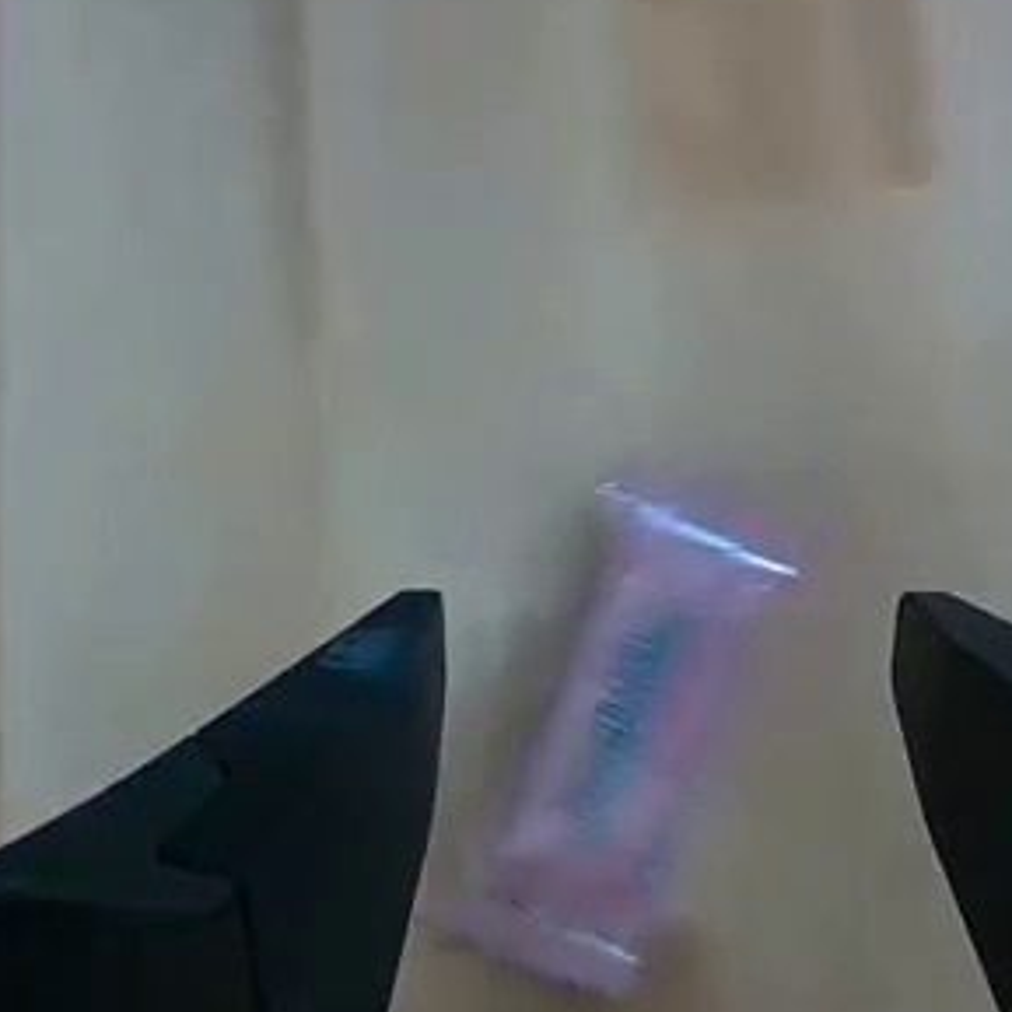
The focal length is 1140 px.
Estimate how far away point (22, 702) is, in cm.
14.6
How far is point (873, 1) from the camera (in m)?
0.154
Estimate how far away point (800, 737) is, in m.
0.140
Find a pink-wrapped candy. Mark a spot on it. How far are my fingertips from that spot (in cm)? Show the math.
Where the fingertips would meet: pixel (703, 664), depth ~ 10.9 cm
Pink-wrapped candy: pixel (569, 905), depth ~ 13.6 cm
Ahead = object depth - fingertip depth = 13.6 - 10.9 = 2.7 cm
Right of the fingertips ~ -1.3 cm
Down from the fingertips ~ 3.4 cm
Straight-line distance = sqrt(ahead**2 + right**2 + down**2) = sqrt(2.7**2 + (-1.3)**2 + 3.4**2) = 4.5 cm
